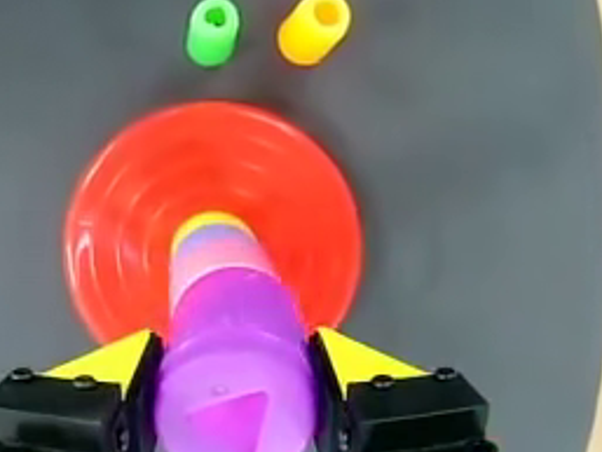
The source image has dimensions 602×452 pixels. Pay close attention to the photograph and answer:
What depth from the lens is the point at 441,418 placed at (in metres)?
0.082

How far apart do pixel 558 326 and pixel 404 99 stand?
21.6cm

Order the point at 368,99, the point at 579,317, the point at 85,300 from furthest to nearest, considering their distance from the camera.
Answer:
the point at 579,317
the point at 368,99
the point at 85,300

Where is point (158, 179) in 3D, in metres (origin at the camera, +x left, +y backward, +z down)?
(0.076, -0.257, -0.024)

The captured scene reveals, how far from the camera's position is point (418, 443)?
3.18 inches

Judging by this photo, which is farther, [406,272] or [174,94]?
[406,272]

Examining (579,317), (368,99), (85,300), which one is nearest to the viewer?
(85,300)

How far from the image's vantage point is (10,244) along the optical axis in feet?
0.866

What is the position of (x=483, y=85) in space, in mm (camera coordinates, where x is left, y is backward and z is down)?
(-127, -315, -93)

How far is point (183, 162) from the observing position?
0.851 ft

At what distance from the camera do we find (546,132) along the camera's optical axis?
0.329 m

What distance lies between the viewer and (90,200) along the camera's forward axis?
251mm

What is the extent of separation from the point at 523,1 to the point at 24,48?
350 millimetres

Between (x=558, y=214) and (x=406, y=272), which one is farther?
(x=558, y=214)

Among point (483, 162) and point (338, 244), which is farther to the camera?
point (483, 162)

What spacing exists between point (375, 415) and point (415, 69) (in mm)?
266

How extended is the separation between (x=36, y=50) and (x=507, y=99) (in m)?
0.314

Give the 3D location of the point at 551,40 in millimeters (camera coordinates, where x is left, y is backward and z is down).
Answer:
(-195, -324, -133)

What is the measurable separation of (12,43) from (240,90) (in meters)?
0.147

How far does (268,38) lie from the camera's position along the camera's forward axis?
283mm

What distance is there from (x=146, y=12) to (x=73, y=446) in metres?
0.261

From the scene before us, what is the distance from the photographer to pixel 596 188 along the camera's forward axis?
34.3 cm

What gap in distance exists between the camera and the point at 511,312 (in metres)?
0.336
